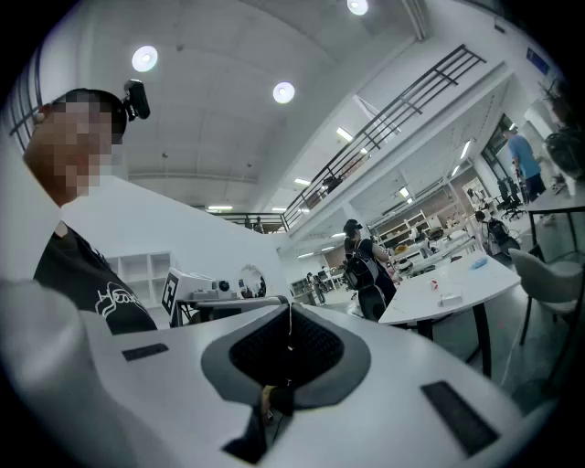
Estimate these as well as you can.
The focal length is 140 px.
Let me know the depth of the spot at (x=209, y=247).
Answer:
1.872 meters
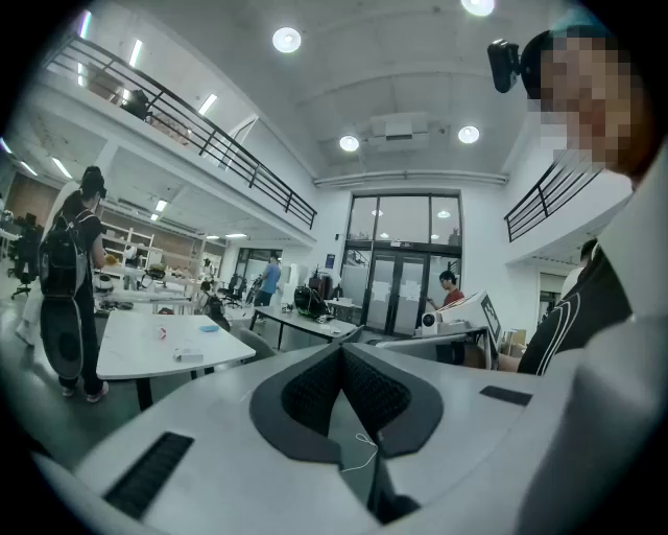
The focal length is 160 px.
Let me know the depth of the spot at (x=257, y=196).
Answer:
3.082 meters
